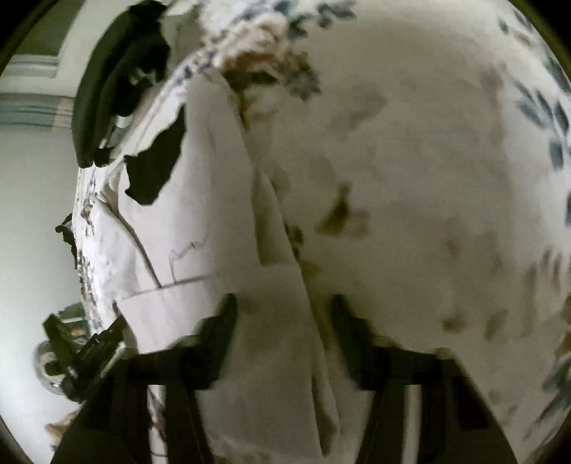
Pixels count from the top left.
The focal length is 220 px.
camera to pixel (x=308, y=180) distance pls
Tell me briefly.
The camera sees pixel (x=308, y=180) at a depth of 136 millimetres.
From this vantage point, how far off is the bedspread at (x=428, y=178)? Answer in a sentence.
Measured from the camera, the bedspread at (x=428, y=178) is 98 millimetres away.
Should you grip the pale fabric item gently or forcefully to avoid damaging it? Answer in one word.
Gently
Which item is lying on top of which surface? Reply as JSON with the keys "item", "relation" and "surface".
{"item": "pale cloth item", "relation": "on", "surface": "floral-patterned cloth"}
What's the distance from my viewpoint to pixel (x=424, y=94)? Tell me briefly.
In camera coordinates, pixel (x=424, y=94) has a depth of 92 millimetres.
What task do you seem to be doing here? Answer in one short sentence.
I seem to be folding or arranging a pale garment.
